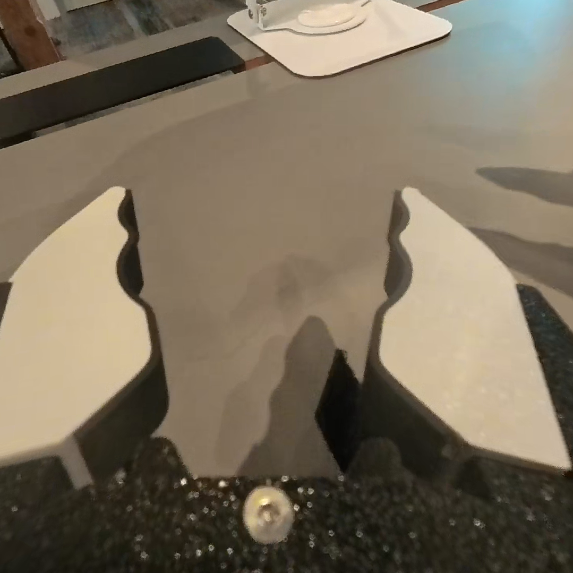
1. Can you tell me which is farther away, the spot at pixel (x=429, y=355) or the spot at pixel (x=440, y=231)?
the spot at pixel (x=440, y=231)
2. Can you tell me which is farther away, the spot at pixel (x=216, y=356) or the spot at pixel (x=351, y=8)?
the spot at pixel (x=351, y=8)
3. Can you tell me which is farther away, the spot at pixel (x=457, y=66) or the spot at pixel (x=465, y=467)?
the spot at pixel (x=457, y=66)
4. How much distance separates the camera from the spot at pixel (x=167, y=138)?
about 0.320 m
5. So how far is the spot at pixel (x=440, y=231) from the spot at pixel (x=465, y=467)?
about 0.055 m
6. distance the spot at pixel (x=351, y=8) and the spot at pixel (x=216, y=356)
about 0.413 m
